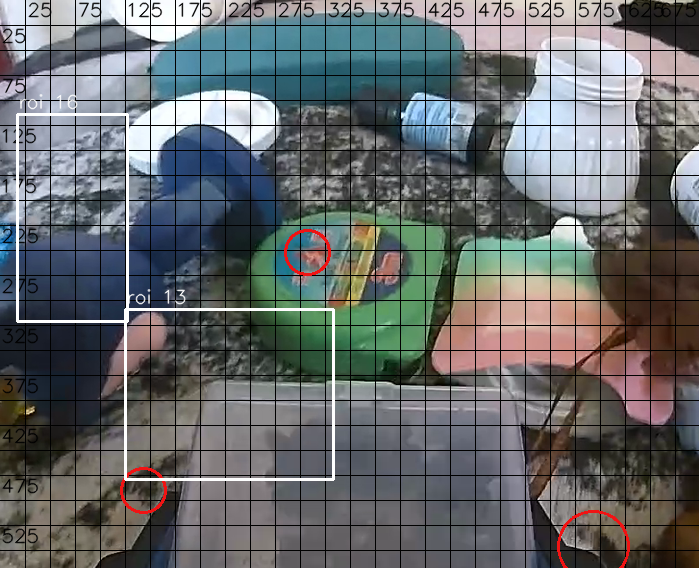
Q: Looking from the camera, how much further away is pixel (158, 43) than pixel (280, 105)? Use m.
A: By about 0.130 m.
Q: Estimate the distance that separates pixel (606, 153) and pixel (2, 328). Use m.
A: Just about 0.203 m.
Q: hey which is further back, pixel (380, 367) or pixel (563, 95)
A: Pixel (563, 95) is farther.
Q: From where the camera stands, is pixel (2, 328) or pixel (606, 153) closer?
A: Should be pixel (2, 328).
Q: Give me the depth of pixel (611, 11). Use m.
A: I'd estimate 0.481 m.
